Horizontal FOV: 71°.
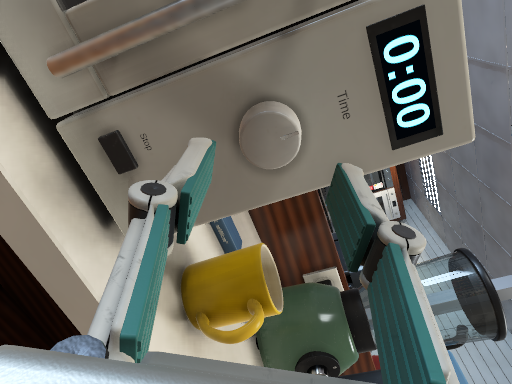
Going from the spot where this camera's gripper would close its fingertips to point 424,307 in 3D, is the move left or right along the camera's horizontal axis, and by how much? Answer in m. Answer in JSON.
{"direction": "right", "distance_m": 0.038}

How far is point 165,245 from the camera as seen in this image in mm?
115

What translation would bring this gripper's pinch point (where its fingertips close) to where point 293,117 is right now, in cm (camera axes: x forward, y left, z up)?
(5.3, -1.6, 4.5)

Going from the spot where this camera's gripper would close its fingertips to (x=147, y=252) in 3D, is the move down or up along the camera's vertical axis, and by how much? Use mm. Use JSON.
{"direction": "down", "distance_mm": 19}

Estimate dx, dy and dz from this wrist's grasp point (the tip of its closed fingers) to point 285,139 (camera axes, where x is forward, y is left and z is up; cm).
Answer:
(5.3, -1.0, 3.1)

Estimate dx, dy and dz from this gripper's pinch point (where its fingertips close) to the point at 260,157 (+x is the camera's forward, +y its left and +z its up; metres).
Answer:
(0.059, 0.005, 0.020)

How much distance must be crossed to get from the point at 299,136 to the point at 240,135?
3.7cm

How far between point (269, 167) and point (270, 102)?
42mm

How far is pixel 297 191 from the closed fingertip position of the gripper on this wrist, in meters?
0.10

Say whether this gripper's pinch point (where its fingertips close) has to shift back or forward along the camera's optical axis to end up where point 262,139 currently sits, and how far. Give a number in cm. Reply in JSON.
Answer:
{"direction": "forward", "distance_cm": 5.4}

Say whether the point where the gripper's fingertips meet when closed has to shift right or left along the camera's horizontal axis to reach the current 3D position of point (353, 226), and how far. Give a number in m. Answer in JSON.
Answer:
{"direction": "right", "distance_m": 0.031}

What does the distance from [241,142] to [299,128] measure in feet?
0.12

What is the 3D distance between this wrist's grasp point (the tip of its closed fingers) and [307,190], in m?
0.10

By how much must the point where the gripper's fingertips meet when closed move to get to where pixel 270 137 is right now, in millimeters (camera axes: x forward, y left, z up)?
(53, -1, 32)

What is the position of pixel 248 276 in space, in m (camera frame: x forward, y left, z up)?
(0.366, 0.008, -0.087)

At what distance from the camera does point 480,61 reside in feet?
9.09

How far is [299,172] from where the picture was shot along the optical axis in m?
0.26

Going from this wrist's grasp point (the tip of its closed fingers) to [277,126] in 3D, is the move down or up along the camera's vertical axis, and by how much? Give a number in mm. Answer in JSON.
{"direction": "up", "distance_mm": 39}

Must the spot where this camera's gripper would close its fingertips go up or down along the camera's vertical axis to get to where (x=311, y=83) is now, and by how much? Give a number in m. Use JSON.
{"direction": "up", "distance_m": 0.068}

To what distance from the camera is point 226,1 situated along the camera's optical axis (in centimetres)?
17.3
